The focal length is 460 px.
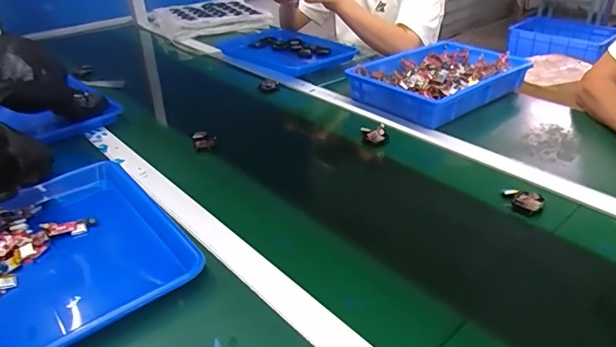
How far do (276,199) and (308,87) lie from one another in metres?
0.402

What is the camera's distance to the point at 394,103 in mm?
855

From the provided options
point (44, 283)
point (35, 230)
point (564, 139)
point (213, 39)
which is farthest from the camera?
point (213, 39)

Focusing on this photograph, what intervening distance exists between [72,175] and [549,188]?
71.5cm

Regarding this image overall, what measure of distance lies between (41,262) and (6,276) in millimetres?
39

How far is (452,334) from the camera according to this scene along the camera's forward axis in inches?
18.07

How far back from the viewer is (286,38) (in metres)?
1.280

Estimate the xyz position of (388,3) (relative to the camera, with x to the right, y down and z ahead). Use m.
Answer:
(0.212, -0.447, 1.193)

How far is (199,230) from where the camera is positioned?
0.630 meters

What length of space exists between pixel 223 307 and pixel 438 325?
8.98 inches

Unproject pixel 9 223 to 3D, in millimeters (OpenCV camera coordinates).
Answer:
(-396, 66, 622)

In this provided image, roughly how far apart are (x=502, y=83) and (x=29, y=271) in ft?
2.808

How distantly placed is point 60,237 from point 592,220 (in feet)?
2.285

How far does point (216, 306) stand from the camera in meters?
0.504

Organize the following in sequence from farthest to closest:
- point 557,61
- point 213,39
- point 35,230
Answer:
point 557,61 > point 213,39 > point 35,230

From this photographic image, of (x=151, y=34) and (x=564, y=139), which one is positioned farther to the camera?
(x=151, y=34)

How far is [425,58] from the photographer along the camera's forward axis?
1.027 metres

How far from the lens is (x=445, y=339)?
0.456 meters

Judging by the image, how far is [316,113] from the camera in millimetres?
1168

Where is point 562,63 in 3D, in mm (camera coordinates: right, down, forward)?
(1284, -557, 2266)

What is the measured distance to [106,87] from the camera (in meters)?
1.074

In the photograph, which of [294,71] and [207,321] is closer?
[207,321]

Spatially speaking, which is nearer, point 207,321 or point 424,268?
point 207,321
